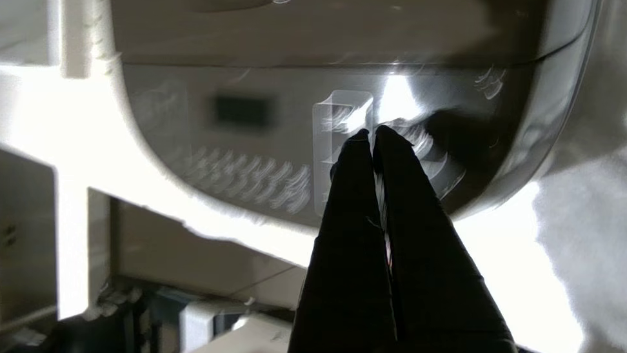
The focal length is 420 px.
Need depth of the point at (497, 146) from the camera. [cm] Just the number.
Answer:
12.6
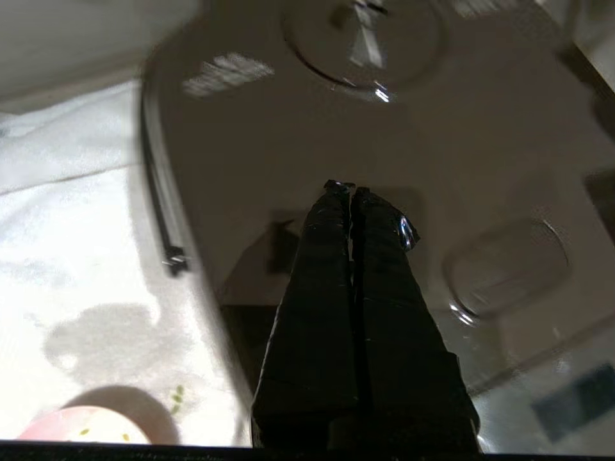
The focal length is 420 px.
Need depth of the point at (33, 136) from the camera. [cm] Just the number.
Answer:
40.1
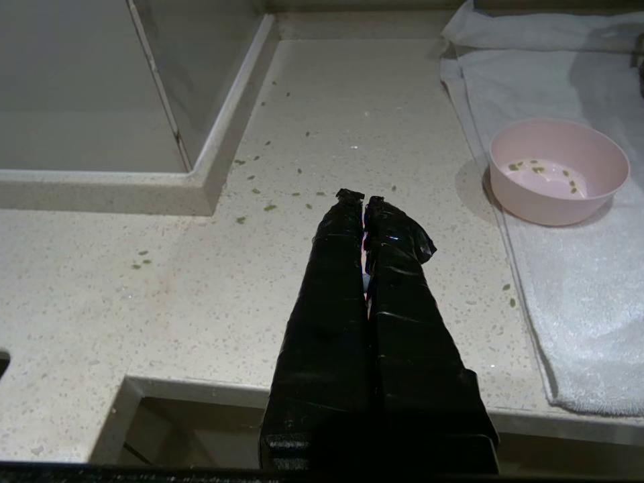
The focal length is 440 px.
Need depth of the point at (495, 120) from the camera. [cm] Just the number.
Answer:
52.7
